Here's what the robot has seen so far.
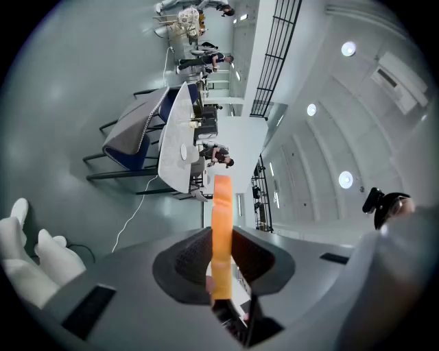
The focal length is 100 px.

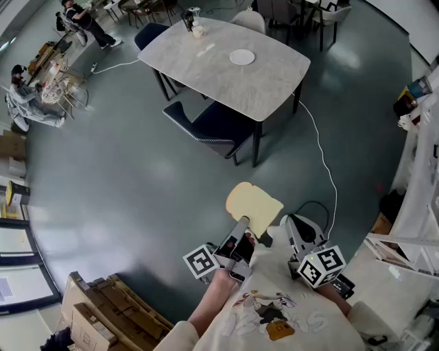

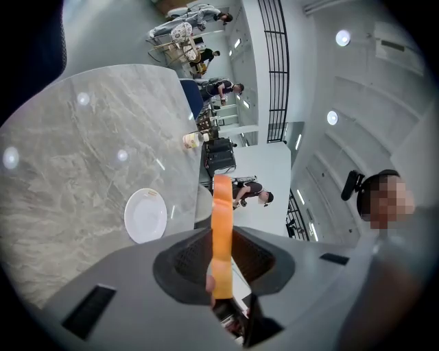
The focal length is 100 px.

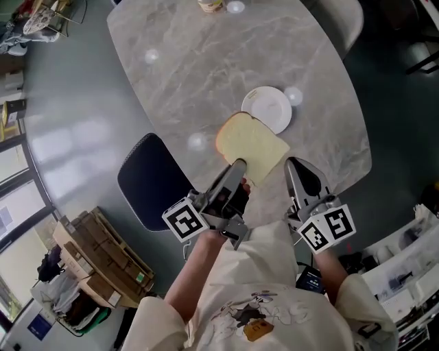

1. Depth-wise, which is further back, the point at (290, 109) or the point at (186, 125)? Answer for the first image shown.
the point at (290, 109)
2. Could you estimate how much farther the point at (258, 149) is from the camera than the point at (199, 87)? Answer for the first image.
1.96 m
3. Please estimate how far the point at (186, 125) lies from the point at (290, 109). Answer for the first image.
5.40 m
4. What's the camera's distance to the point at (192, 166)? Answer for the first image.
1.99 m
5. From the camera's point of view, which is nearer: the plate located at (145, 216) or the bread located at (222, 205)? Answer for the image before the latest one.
the bread
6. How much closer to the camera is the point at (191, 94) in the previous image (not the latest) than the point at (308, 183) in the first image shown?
3.23 m
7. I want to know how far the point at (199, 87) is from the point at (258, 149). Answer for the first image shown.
3.32 m
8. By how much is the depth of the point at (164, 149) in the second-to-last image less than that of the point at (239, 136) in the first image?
4.02 m
